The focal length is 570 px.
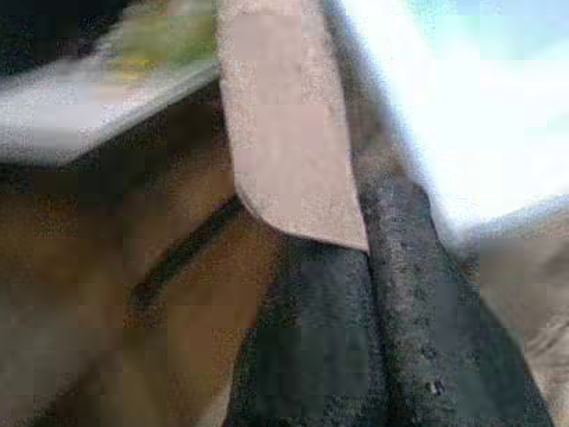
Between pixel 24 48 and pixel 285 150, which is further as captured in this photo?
pixel 24 48

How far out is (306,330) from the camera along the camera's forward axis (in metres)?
0.07

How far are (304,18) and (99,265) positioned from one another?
2.685ft

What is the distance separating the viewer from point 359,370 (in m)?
0.06

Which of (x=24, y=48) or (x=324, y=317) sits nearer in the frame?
(x=324, y=317)

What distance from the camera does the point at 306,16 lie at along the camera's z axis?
0.10m

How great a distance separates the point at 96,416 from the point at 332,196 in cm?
99.4

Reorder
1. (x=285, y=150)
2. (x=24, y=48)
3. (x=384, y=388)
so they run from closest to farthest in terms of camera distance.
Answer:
(x=384, y=388), (x=285, y=150), (x=24, y=48)

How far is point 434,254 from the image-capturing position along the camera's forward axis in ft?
0.24

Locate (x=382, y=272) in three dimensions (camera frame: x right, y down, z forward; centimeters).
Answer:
(1.2, 0.8, 7.2)

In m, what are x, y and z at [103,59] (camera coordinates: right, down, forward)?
(-0.259, -0.220, 0.800)

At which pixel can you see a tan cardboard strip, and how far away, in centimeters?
(274, 88), 9.2 centimeters

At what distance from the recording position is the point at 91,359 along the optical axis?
90.7 cm

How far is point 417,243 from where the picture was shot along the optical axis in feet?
0.25

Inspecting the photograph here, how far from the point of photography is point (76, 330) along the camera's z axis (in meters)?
0.89

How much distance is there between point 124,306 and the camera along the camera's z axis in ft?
3.08

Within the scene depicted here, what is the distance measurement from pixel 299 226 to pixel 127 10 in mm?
987
